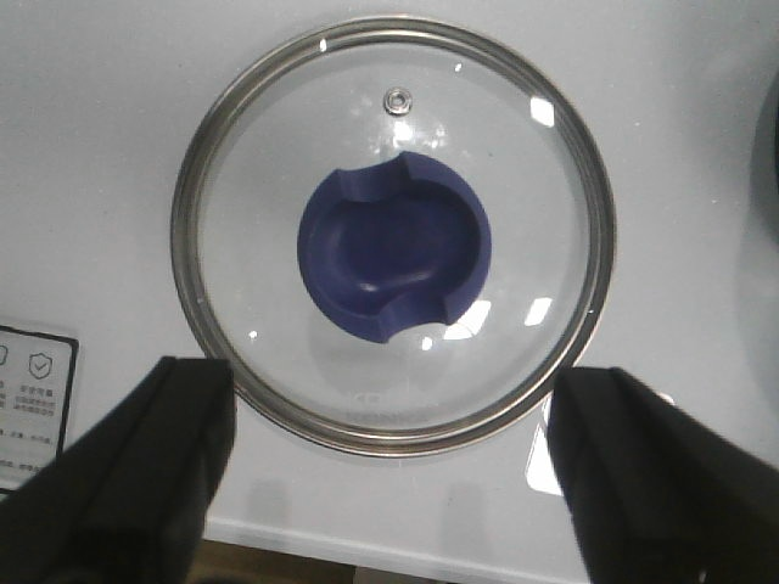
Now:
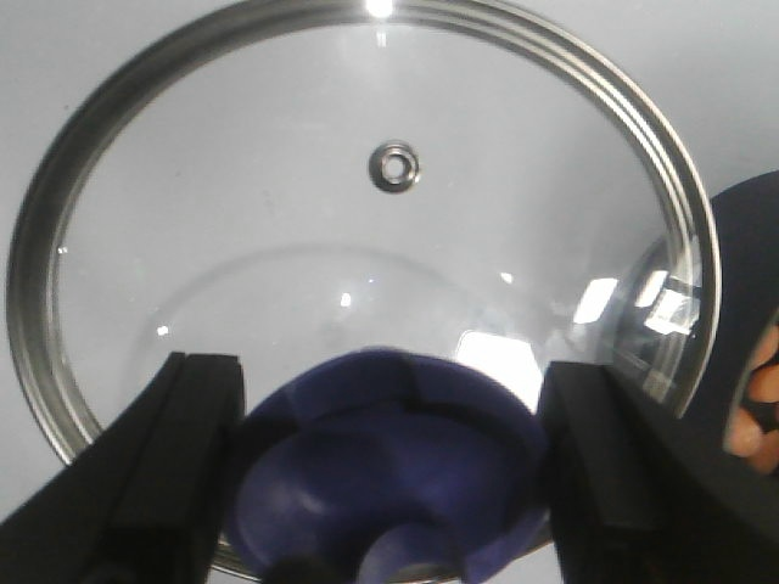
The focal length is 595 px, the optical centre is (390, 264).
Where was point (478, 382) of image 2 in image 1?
on the gripper
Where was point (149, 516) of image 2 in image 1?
on the gripper
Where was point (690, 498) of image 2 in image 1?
on the gripper
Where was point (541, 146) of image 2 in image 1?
out of view
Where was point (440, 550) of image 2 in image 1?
on the gripper
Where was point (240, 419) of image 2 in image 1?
on the gripper
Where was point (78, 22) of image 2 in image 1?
out of view
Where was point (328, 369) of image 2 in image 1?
on the gripper
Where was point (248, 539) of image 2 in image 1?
on the gripper
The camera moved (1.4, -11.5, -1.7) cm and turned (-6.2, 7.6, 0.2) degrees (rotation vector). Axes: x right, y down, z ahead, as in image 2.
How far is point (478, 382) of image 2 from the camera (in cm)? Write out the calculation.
Match in image 1: it moves with the camera, so can't triangulate
Depth ≈ 9.5 cm
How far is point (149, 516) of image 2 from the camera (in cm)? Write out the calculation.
Match in image 1: it moves with the camera, so can't triangulate
Depth ≈ 7.3 cm
